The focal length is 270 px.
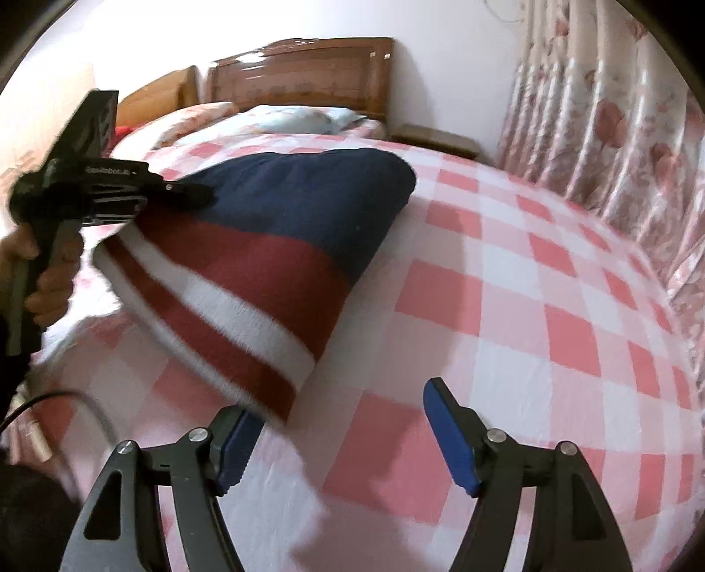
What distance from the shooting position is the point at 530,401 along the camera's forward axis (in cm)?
12.7

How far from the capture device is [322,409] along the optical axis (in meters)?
0.13

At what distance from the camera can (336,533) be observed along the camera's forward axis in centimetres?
8.8

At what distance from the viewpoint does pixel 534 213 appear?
0.908 ft

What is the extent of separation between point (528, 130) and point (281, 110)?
111.6 centimetres

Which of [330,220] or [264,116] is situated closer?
[330,220]

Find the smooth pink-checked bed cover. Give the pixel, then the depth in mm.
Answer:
(528,307), 173 mm

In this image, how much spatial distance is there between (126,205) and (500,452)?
26.7cm

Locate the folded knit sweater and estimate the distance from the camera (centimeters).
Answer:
(273, 254), 13.0 centimeters

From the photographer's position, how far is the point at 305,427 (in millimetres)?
122

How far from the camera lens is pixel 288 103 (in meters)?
1.45

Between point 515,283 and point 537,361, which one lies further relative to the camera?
point 515,283

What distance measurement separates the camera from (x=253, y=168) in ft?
0.69

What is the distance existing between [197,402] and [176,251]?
0.307 feet

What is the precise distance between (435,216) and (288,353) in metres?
0.21

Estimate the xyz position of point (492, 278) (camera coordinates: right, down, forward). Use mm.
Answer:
(114, -22, 191)

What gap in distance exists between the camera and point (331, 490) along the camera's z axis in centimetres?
10.2

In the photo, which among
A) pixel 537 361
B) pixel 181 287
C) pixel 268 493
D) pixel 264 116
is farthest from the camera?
pixel 264 116

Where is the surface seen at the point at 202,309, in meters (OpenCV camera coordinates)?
(-0.066, 0.002, 0.111)
